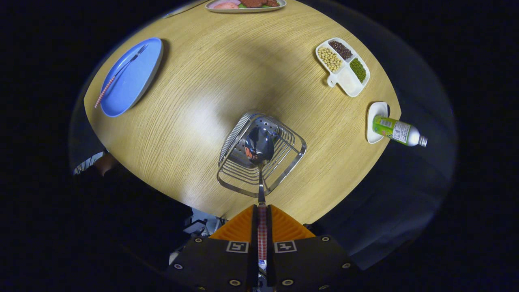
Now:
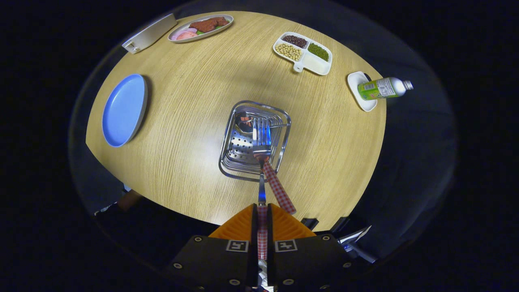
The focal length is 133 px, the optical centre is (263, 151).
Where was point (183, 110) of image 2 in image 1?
[190, 89]
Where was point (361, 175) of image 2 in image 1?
[337, 195]
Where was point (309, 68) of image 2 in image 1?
[341, 85]
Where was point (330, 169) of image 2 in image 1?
[313, 183]
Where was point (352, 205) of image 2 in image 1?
[318, 216]
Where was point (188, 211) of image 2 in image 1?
[168, 190]
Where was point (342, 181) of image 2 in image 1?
[318, 196]
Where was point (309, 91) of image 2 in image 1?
[329, 108]
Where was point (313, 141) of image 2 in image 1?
[310, 156]
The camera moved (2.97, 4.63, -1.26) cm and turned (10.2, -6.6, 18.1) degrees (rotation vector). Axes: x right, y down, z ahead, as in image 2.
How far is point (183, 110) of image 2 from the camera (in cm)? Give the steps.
Same point in image 1: (190, 89)
Lens distortion: too large to triangulate
Depth by eye ~ 21.7 cm
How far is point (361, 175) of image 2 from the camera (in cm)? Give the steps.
Same point in image 1: (337, 195)
Lens distortion: too large to triangulate
Depth by eye ~ 31.4 cm
